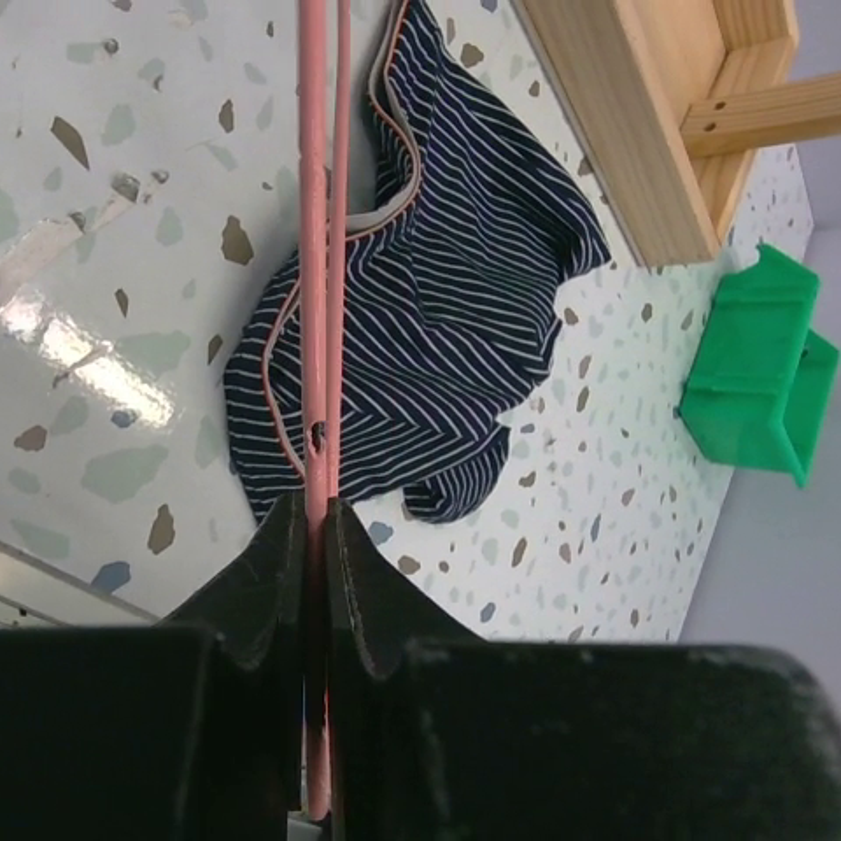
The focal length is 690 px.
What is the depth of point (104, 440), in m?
0.252
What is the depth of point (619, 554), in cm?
54.8
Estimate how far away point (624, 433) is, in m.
0.532
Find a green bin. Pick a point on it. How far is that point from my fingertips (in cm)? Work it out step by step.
Where the fingertips would meet: at (315, 514), depth ≈ 14.9 cm
Green bin: at (761, 375), depth ≈ 55.3 cm
Ahead = object depth - fingertip depth = 55.3 - 14.9 = 40.4 cm
Right of the fingertips ≈ 35.7 cm
Down from the fingertips ≈ -6.3 cm
Straight-line distance = √(ahead² + right² + down²) = √(40.4² + 35.7² + (-6.3)²) = 54.3 cm
